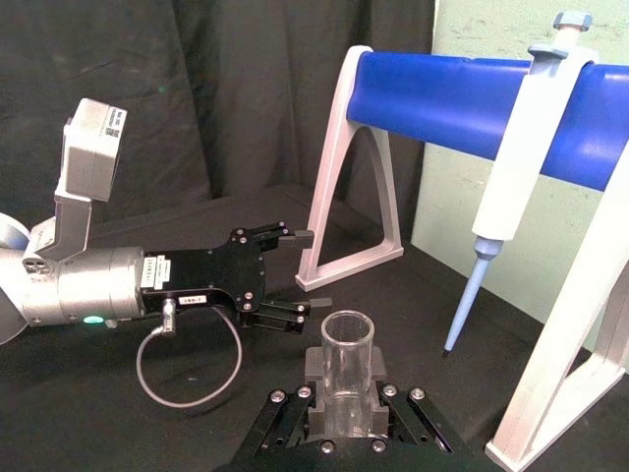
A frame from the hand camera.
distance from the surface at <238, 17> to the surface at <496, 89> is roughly 52.8 centimeters
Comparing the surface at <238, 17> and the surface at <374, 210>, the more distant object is the surface at <374, 210>.
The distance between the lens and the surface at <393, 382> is 37.3 centimeters.
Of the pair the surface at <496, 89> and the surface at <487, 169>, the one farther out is the surface at <487, 169>.
